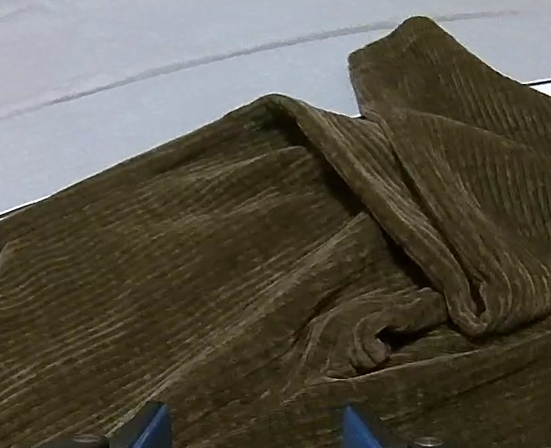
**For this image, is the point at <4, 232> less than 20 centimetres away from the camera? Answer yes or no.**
no

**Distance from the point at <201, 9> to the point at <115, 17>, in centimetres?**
9.2

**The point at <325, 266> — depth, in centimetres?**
30.8

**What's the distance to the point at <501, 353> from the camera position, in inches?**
10.9

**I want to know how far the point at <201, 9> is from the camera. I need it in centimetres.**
56.9

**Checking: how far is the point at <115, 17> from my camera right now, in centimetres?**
56.2

